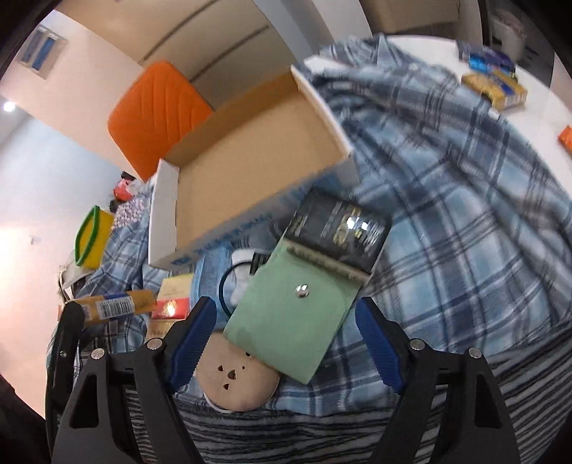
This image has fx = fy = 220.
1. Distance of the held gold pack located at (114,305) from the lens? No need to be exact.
13 centimeters.
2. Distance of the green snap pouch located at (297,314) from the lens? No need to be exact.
14 centimeters.
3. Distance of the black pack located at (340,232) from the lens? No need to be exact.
14 centimeters.
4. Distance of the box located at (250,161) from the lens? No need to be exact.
24 centimeters.
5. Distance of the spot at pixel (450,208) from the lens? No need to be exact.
12 centimeters.
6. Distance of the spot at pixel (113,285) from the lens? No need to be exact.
26 centimeters.
